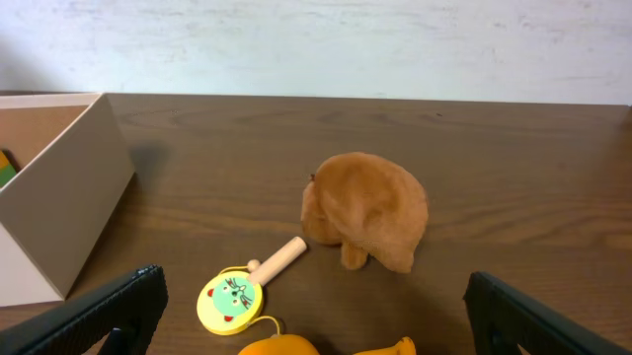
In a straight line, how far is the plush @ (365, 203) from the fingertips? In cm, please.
15.7 centimeters
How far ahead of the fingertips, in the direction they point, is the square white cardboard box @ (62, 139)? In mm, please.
175 millimeters
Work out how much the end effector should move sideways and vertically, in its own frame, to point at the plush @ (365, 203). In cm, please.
Right by 3.9 centimeters, down by 5.0 centimeters
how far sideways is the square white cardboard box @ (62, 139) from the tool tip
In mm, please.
Left by 206 millimeters
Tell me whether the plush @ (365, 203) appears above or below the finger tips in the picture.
Above
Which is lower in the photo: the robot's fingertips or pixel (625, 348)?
Pixel (625, 348)
